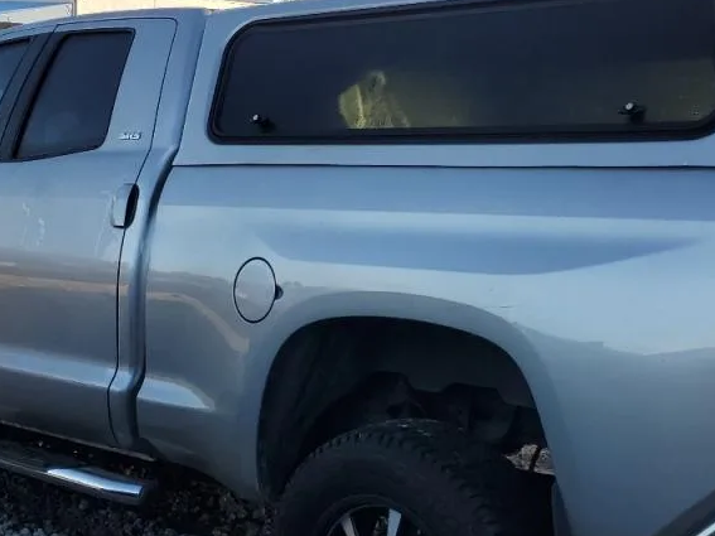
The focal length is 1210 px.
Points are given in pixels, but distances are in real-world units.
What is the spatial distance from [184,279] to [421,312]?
2.97ft

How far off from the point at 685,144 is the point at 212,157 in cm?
154

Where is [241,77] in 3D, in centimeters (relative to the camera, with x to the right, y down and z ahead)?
(-36, -58, 376)

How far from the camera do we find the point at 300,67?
364 cm

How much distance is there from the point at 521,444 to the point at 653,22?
1171mm

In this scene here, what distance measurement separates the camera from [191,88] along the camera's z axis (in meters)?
3.87

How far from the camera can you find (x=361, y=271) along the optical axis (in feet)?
10.1

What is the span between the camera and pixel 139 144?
12.8 feet

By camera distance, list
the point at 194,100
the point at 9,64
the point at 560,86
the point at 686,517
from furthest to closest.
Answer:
the point at 9,64
the point at 194,100
the point at 560,86
the point at 686,517

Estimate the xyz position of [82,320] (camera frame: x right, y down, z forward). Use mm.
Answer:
(-882, 171, 3908)

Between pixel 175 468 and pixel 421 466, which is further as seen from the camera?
pixel 175 468

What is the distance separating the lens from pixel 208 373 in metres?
3.51

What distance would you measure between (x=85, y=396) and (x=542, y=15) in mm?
1874

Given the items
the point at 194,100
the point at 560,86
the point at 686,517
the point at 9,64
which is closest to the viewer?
the point at 686,517

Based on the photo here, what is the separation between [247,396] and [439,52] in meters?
1.09

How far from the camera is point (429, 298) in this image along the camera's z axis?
293 cm

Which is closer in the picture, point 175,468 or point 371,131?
point 371,131

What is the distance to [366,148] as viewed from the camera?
3.29 m

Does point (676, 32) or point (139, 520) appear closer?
point (676, 32)

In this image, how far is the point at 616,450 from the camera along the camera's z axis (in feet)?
8.58

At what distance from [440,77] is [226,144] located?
743 mm

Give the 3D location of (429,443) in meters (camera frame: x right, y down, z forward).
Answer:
(0.18, 0.43, 2.94)

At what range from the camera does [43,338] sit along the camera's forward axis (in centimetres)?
406
